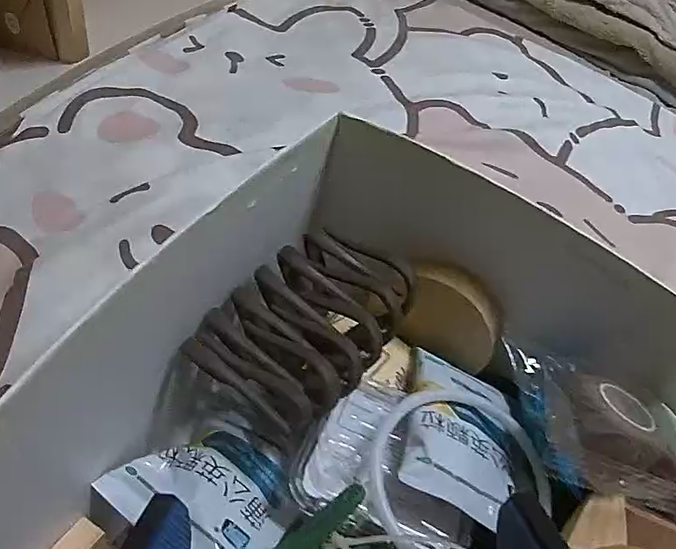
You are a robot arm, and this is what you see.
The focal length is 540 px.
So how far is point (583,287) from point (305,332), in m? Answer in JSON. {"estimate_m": 0.122}
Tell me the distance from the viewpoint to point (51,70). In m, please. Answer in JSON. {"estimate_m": 0.399}
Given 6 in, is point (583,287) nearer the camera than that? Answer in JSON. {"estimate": false}
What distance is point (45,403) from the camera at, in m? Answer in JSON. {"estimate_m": 0.129}
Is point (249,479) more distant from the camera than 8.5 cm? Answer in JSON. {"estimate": true}
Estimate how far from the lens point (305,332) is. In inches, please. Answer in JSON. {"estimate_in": 8.2}
